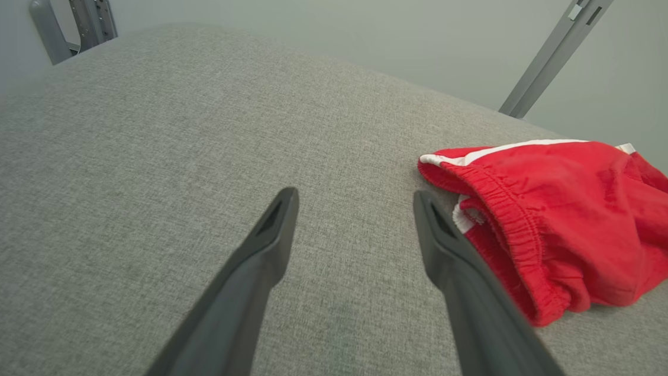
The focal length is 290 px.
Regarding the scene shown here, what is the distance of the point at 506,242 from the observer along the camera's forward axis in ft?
0.540

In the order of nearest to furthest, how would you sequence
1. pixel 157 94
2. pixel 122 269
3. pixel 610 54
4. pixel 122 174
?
pixel 122 269 → pixel 122 174 → pixel 157 94 → pixel 610 54

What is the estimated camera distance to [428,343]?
140 mm

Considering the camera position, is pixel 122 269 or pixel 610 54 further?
pixel 610 54

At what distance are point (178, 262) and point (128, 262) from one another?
0.022 meters

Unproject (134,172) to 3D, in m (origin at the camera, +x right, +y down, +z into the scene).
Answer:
(-0.116, -0.009, 0.171)

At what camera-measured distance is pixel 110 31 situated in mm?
600

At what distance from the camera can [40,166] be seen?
0.532 feet

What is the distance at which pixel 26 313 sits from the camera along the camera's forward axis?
0.117 metres

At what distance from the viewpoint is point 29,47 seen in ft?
1.651

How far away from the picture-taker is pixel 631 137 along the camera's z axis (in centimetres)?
60.8

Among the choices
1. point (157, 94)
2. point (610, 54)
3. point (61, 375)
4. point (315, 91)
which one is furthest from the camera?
point (610, 54)

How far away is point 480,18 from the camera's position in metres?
0.508

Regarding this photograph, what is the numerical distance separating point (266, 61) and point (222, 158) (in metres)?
0.149

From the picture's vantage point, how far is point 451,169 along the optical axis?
0.175 m

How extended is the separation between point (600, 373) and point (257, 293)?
194 mm

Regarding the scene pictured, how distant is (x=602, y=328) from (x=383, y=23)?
0.541 m

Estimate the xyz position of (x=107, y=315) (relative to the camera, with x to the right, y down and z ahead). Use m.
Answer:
(-0.095, 0.054, 0.122)

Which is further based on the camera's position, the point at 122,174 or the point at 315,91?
the point at 315,91

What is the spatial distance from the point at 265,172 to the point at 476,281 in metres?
0.146

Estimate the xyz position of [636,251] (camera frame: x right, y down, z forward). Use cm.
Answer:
(17.7, 3.8, 15.5)

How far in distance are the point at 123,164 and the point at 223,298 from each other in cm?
15.0

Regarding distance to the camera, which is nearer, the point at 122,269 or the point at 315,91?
the point at 122,269
